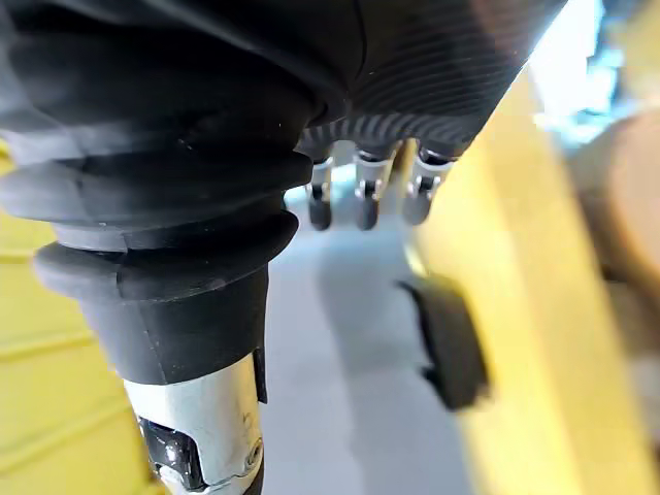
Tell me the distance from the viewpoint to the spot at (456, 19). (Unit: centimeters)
Approx. 6.8 cm.
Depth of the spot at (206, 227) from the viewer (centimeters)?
Approx. 6.7 cm.
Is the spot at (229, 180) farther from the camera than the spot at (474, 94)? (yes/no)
No.
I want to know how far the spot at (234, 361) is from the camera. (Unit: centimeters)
Approx. 9.2 cm.
